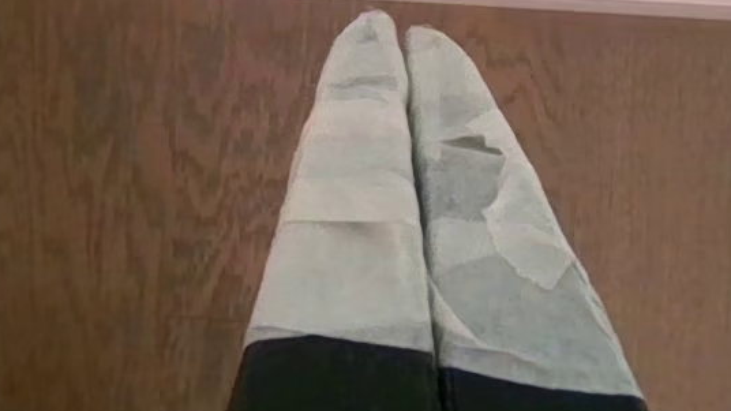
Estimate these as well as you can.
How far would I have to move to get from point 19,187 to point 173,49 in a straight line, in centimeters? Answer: approx. 14.0 cm
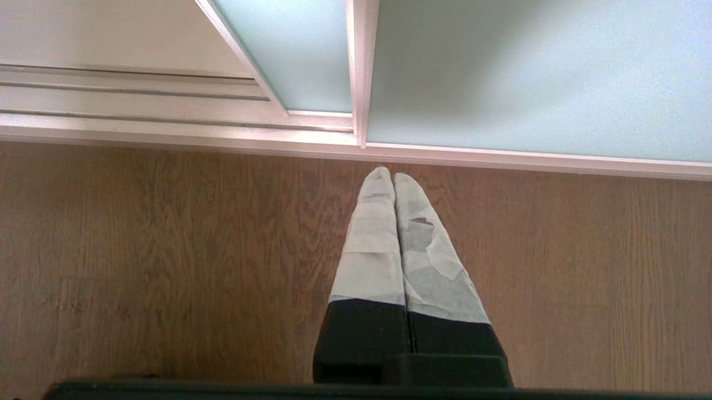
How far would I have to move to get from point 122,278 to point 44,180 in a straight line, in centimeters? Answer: approx. 21.4 cm
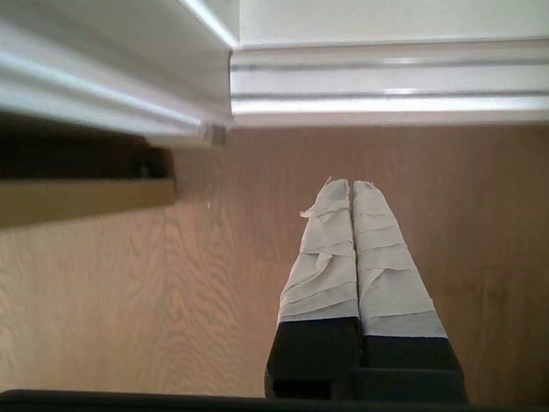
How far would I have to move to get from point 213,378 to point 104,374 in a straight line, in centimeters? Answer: approx. 21.8 cm
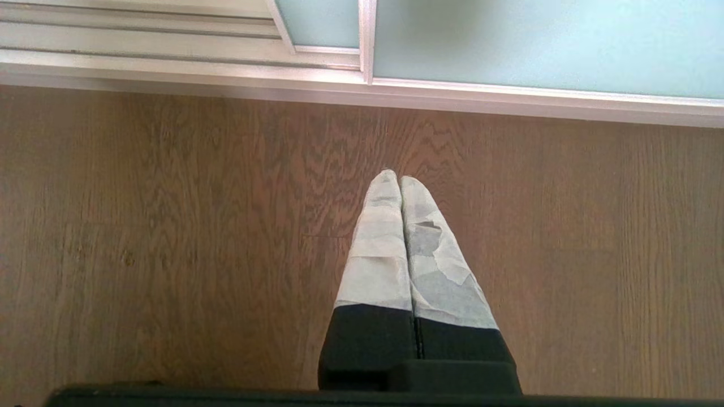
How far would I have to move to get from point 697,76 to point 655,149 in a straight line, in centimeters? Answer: approx. 15.3 cm
